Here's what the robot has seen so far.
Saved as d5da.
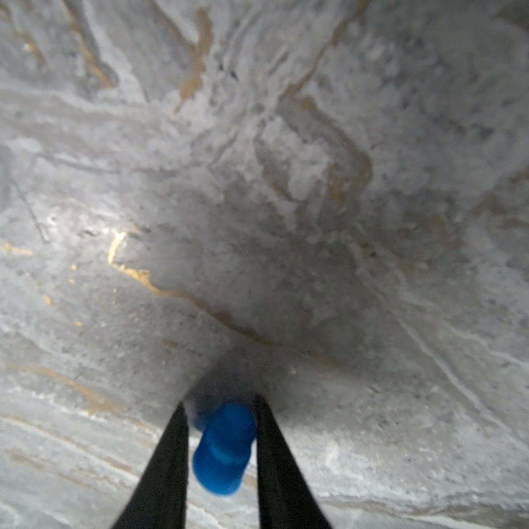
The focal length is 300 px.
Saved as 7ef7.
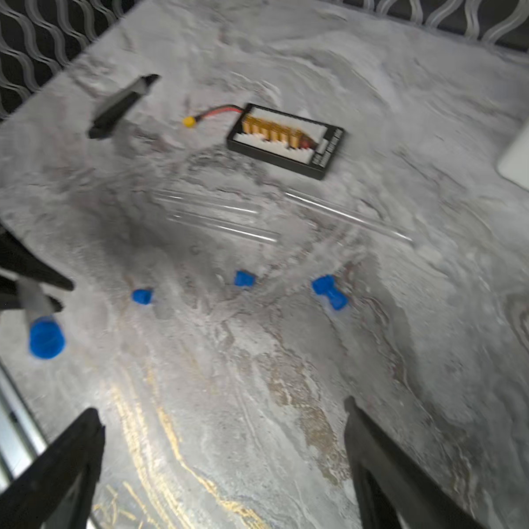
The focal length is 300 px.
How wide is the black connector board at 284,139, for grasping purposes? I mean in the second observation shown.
roughly 0.071 meters
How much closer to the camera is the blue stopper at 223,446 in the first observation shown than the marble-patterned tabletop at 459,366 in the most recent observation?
0.187 meters
